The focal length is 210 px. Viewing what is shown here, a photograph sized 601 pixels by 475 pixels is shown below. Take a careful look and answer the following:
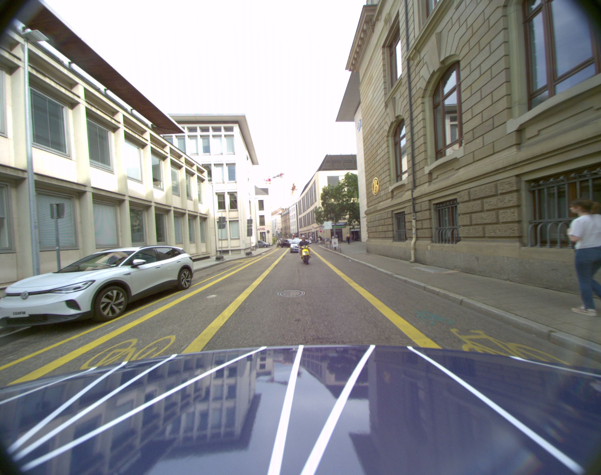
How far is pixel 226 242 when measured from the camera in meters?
23.8

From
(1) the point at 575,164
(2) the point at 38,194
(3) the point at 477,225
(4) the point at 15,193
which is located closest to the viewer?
(1) the point at 575,164

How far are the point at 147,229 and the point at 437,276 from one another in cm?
1514

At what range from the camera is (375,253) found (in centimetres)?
1495

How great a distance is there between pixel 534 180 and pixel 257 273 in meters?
10.1

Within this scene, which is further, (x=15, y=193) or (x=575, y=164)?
(x=15, y=193)

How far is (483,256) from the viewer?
622 cm

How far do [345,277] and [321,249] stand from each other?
1925 cm

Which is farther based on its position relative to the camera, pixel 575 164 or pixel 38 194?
pixel 38 194

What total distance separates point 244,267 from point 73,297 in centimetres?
948

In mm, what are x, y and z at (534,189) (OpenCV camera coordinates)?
(5558, -1193, 5044)

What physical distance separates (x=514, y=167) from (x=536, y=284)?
2.81 m

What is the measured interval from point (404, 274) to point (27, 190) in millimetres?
13213

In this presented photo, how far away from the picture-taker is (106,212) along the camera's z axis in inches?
403

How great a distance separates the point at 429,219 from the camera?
28.7 ft

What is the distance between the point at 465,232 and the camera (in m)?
6.90

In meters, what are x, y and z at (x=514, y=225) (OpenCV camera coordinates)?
(5.38, -0.36, 5.33)

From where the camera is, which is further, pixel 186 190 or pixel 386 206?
pixel 186 190

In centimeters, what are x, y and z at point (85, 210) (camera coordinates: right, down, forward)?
(-911, -125, 891)

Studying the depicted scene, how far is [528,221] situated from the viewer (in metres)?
5.16

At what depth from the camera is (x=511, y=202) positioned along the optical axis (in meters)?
5.40

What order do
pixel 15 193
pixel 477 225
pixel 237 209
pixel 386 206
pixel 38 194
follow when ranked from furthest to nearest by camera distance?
pixel 237 209 > pixel 386 206 > pixel 38 194 > pixel 15 193 > pixel 477 225

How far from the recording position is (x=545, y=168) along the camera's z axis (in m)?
4.61
